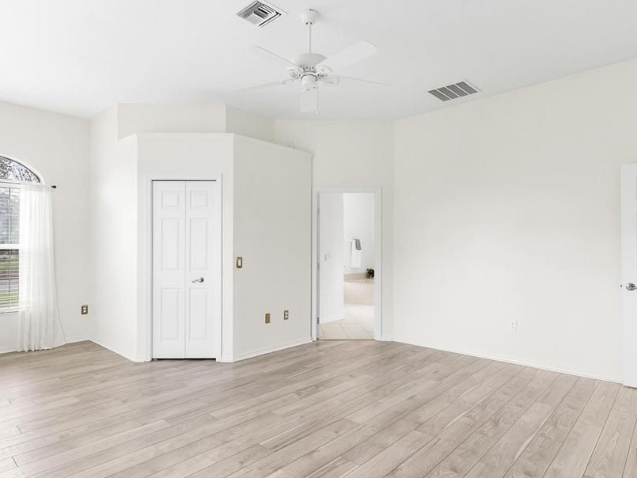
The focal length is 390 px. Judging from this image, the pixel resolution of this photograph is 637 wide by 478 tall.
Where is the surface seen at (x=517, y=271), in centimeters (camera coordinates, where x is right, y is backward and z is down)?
(228, -466, 37)

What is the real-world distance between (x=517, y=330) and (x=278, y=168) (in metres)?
3.46

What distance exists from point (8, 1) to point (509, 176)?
5.00m

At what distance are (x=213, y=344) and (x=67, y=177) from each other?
3169mm

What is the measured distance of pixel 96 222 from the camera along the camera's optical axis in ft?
17.5

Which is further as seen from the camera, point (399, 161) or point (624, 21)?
point (399, 161)

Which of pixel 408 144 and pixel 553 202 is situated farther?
pixel 408 144

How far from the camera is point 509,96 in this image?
474 cm

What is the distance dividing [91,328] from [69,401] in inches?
96.1

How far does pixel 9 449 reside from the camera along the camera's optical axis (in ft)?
8.08

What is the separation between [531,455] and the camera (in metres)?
2.59

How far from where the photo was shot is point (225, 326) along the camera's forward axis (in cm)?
455

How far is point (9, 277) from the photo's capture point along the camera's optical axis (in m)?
4.81

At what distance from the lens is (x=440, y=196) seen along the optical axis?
5.28 metres

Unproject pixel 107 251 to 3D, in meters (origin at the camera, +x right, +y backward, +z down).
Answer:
(-2.83, -5.08, 0.16)

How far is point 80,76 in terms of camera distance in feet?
13.4

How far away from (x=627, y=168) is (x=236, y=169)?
13.0 ft

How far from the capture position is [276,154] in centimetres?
510

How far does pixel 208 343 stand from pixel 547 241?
3995 mm

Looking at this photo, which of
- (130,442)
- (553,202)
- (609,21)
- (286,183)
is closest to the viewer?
(130,442)

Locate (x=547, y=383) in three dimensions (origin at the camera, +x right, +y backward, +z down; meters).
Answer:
(2.24, -3.96, 1.42)

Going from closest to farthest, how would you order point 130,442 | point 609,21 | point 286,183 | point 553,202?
point 130,442, point 609,21, point 553,202, point 286,183

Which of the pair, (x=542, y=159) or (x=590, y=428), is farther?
(x=542, y=159)
